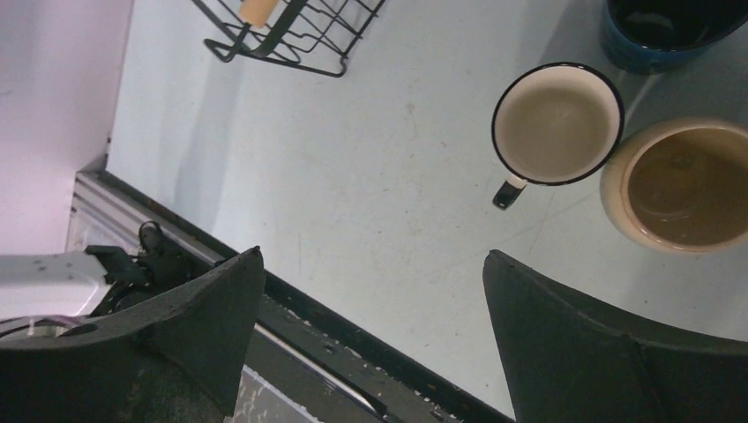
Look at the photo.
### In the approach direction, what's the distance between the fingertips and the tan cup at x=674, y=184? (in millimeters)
139 millimeters

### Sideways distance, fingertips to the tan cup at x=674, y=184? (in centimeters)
25.6 centimeters right

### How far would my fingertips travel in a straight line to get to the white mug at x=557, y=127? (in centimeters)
28.1 centimeters

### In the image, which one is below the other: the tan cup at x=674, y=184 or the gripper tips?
the gripper tips

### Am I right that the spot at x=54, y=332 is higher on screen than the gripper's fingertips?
no

